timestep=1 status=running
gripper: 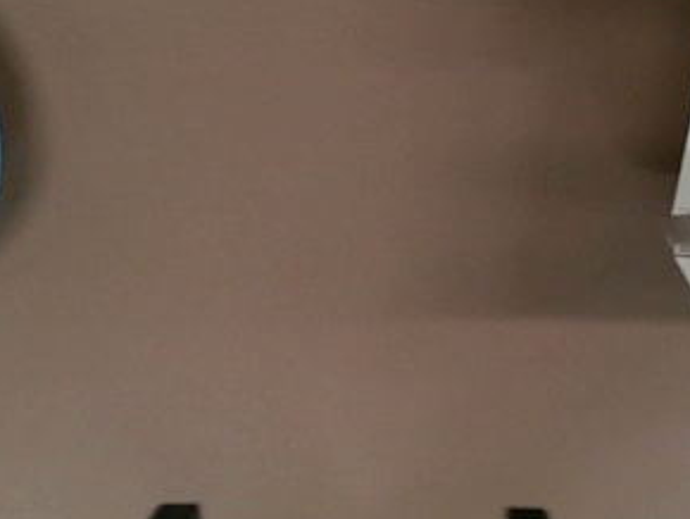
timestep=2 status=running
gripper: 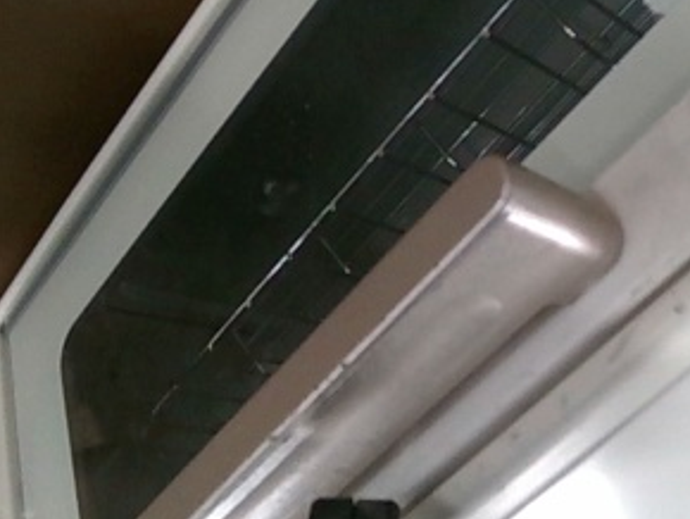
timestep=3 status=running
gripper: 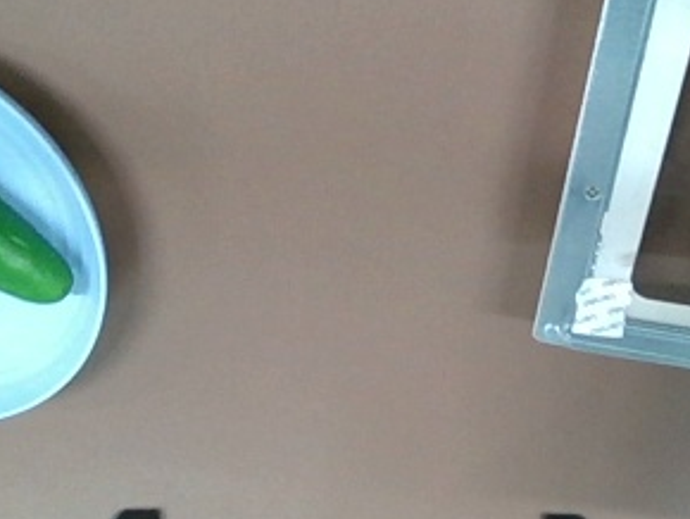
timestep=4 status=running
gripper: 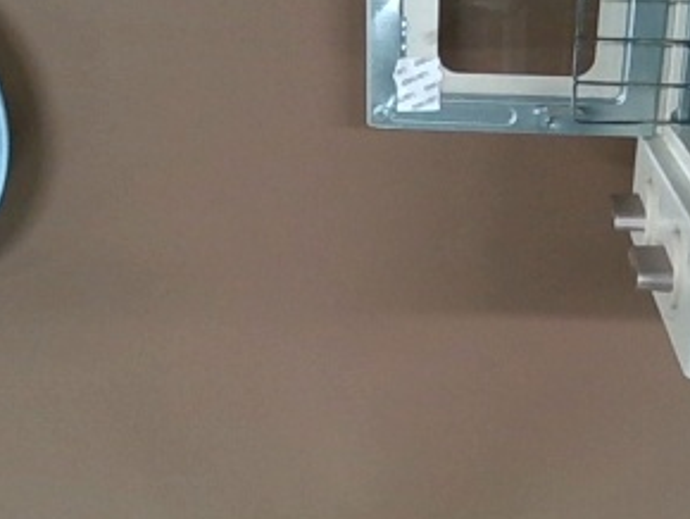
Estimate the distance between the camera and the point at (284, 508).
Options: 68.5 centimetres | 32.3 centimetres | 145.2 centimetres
68.5 centimetres
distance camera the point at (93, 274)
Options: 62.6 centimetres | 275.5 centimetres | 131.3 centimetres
62.6 centimetres
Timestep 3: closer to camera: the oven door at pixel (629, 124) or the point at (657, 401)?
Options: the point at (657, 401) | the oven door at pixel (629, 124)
the oven door at pixel (629, 124)
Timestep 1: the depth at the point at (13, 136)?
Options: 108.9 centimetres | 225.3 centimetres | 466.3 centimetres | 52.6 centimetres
52.6 centimetres
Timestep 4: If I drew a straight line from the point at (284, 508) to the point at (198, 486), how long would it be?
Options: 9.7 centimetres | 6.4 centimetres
6.4 centimetres
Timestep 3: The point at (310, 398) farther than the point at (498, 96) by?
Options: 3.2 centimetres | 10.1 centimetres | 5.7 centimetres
10.1 centimetres
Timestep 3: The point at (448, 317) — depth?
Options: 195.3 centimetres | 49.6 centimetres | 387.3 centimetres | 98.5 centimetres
49.6 centimetres
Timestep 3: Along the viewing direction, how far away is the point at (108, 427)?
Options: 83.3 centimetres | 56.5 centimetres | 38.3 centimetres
56.5 centimetres
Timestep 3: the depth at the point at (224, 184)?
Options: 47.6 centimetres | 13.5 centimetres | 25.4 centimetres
47.6 centimetres
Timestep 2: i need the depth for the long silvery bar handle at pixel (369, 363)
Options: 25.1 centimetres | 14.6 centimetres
14.6 centimetres
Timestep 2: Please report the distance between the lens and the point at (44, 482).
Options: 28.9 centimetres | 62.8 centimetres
28.9 centimetres
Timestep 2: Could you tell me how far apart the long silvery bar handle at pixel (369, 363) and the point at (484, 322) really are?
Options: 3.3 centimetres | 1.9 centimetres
1.9 centimetres
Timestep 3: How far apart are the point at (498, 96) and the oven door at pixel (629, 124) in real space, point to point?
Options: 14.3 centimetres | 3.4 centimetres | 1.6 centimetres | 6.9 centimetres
6.9 centimetres
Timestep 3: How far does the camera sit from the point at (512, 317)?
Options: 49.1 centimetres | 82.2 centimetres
49.1 centimetres
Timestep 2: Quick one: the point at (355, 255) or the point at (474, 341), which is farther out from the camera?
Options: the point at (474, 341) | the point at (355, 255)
the point at (355, 255)
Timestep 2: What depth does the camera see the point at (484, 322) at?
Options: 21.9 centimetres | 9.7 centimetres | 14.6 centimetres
14.6 centimetres
